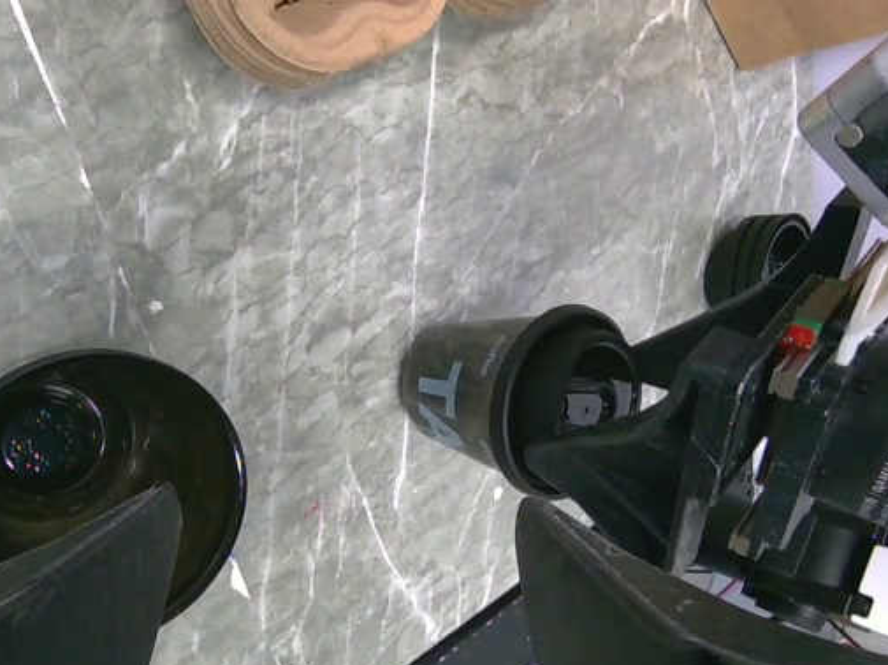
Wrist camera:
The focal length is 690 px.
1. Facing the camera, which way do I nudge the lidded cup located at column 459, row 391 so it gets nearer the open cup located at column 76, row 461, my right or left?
right
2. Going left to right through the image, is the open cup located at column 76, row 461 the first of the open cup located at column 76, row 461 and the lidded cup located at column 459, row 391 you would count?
yes
